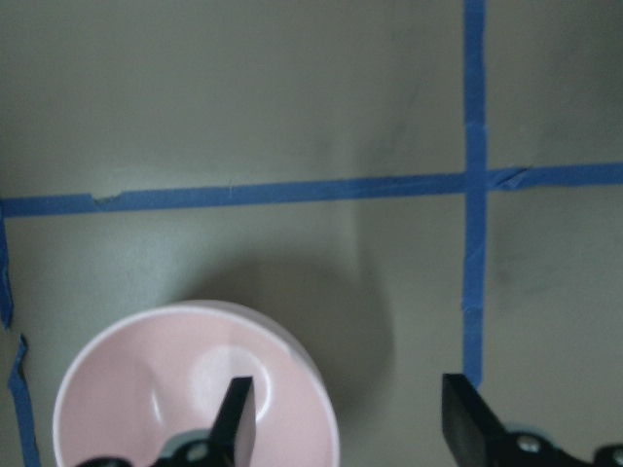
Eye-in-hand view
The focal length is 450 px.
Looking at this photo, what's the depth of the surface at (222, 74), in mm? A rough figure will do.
about 219 mm

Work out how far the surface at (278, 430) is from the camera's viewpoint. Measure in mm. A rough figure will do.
about 233 mm

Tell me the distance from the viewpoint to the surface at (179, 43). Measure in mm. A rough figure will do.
about 218 mm

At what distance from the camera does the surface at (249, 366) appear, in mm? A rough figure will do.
about 235 mm

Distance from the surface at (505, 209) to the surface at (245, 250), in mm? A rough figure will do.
about 130 mm

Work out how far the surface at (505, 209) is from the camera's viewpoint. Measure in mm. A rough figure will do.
about 220 mm

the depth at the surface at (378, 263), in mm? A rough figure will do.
about 228 mm

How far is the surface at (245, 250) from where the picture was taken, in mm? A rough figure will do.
about 231 mm

